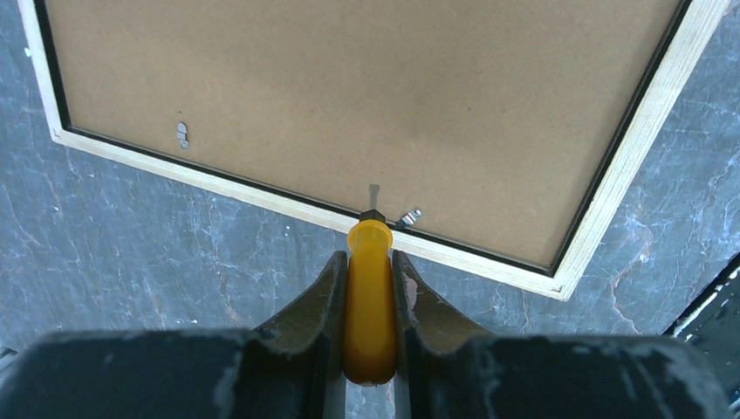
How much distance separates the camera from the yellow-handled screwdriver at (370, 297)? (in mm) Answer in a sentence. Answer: The yellow-handled screwdriver at (370, 297) has a depth from the camera of 115 mm.
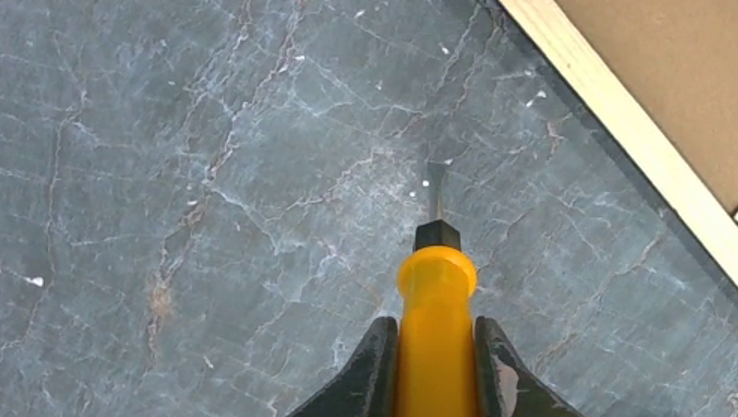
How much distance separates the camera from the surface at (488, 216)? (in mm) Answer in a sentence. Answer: The surface at (488, 216) has a depth from the camera of 281 mm.
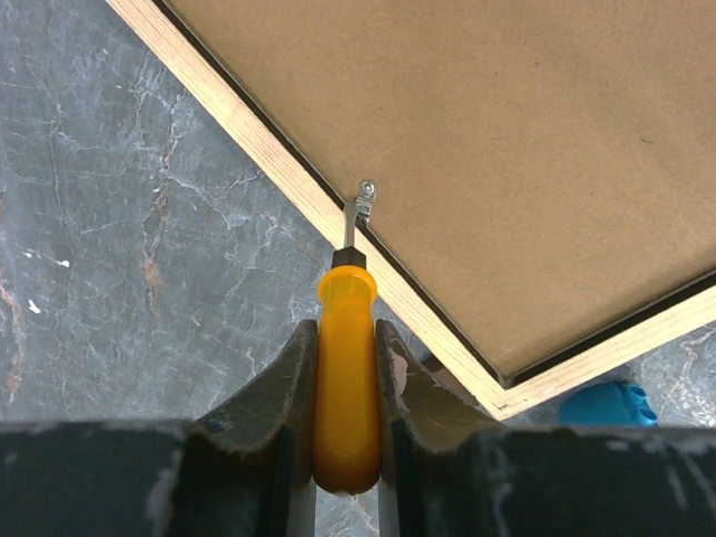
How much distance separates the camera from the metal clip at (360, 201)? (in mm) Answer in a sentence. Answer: The metal clip at (360, 201) has a depth from the camera of 217 mm.
